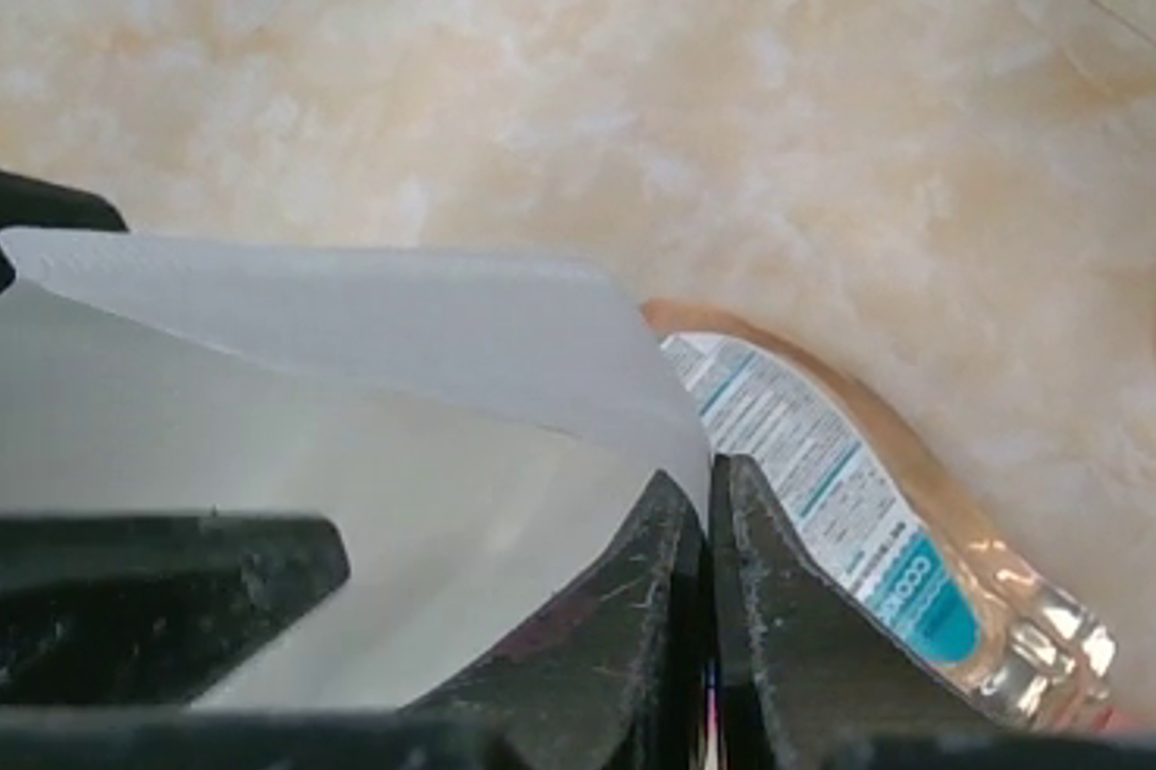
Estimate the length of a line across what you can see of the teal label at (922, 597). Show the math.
Physical size ≈ 2.9 cm
Endpoints: (893, 568), (973, 648)
Size in pixels = sqrt((973 - 893)^2 + (648 - 568)^2) = 113 px
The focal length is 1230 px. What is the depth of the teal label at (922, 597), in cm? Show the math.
Distance from the camera = focal length * physical size / size in pixels = 1230 * 2.9 / 113 = 31.6 cm
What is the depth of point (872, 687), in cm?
8.0
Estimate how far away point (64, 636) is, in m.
0.123
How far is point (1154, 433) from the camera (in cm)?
38.4
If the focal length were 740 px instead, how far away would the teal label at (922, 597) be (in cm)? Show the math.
Distance from the camera = focal length * physical size / size in pixels = 740 * 2.9 / 113 = 19.0 cm
